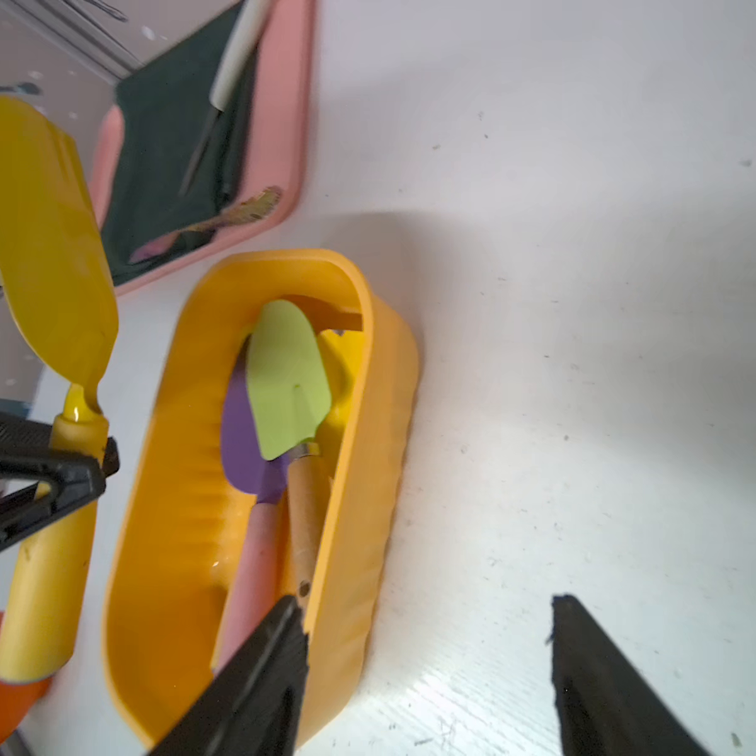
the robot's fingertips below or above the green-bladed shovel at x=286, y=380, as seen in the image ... below
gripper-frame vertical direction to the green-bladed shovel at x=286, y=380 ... down
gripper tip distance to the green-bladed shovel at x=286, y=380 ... 186 mm
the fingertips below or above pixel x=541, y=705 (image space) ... above
